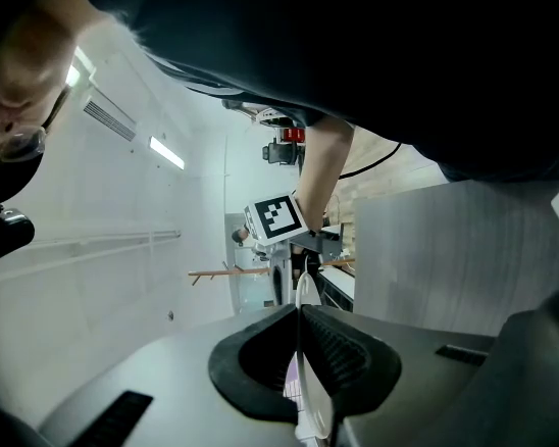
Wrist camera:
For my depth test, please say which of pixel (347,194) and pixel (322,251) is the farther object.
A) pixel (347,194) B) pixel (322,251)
A) pixel (347,194)
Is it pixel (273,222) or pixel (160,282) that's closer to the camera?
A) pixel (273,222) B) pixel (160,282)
A) pixel (273,222)
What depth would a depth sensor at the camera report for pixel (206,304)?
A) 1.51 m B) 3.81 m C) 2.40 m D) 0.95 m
B) 3.81 m
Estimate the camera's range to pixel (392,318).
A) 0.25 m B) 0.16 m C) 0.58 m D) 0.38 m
D) 0.38 m
